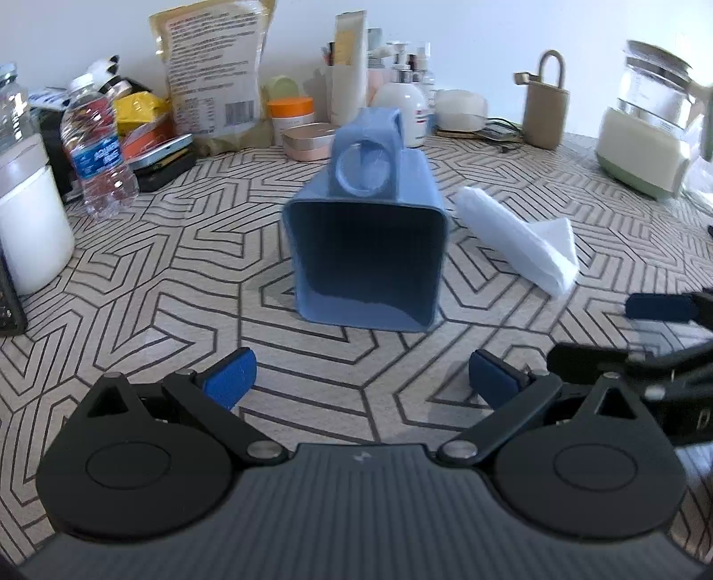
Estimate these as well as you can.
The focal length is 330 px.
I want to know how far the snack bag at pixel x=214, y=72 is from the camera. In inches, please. 13.1 in
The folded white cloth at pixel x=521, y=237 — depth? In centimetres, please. 21.0 cm
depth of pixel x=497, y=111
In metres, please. 0.564 m
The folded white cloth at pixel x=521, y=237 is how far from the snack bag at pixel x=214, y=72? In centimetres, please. 39.6 cm
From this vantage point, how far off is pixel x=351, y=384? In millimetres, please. 149 mm
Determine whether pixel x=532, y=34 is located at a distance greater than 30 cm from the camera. Yes
